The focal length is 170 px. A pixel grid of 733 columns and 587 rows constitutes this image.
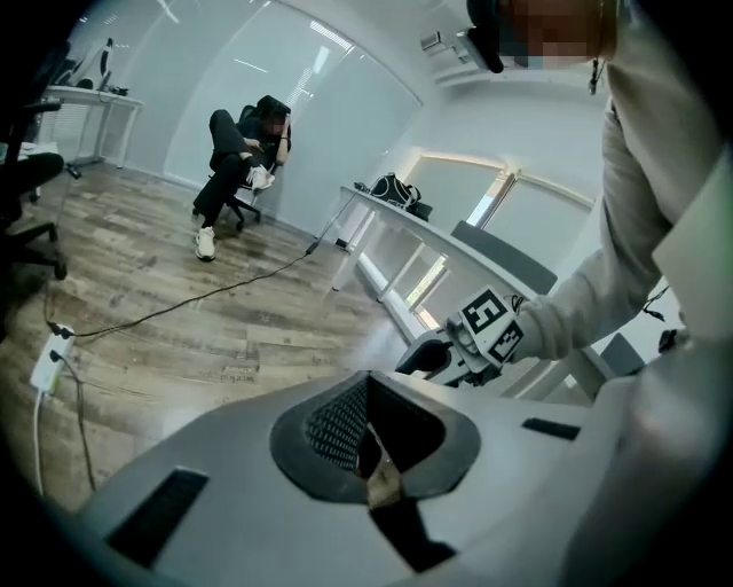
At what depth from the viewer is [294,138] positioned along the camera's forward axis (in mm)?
1495

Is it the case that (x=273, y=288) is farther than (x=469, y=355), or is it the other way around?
(x=273, y=288)

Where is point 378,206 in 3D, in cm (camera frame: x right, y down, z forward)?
(7.4, -56.5, 113.5)

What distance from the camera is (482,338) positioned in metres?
0.18

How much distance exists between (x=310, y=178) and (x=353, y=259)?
4.539 ft

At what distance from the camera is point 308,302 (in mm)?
1053

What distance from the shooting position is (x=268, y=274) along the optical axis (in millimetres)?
1018

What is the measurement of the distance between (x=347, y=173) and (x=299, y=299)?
1.81m

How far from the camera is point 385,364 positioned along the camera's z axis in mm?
991

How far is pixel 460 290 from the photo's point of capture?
1.34 metres

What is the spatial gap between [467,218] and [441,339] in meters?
1.56

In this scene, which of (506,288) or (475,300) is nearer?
(475,300)

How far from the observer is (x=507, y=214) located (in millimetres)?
1143

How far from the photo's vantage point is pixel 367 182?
2.11 metres

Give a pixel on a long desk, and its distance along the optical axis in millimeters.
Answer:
(458,259), 615 millimeters

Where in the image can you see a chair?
(245, 117)

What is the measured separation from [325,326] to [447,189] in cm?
181.2

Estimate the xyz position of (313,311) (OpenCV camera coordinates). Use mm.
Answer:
(-330, 141, 1010)

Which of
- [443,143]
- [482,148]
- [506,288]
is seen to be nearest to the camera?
[506,288]
